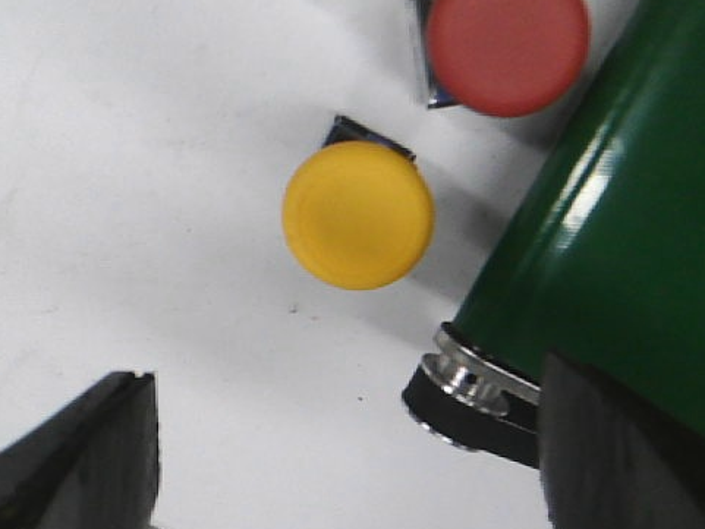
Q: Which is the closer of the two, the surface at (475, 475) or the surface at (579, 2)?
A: the surface at (579, 2)
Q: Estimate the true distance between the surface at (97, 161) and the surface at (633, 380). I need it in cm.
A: 18.4 cm
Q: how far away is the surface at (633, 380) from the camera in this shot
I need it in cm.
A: 19.6 cm
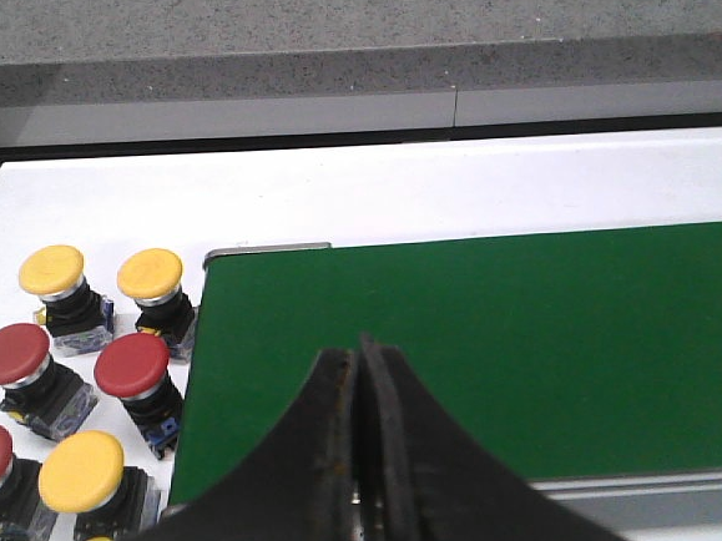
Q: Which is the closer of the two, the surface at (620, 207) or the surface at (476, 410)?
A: the surface at (476, 410)
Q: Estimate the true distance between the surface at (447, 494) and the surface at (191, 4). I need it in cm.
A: 55.4 cm
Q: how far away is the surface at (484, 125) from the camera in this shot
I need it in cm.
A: 54.7 cm
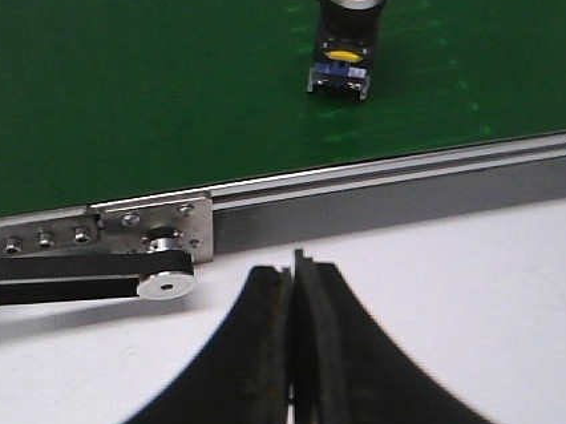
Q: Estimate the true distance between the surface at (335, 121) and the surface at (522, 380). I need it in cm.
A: 15.7 cm
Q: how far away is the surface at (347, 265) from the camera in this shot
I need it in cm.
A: 35.5 cm
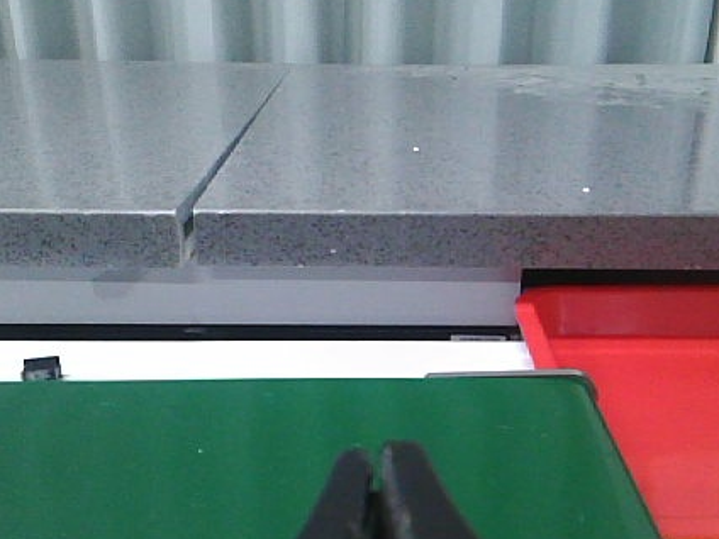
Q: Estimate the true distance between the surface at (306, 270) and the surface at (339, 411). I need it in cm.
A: 20.4 cm
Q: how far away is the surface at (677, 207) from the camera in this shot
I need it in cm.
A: 53.5 cm
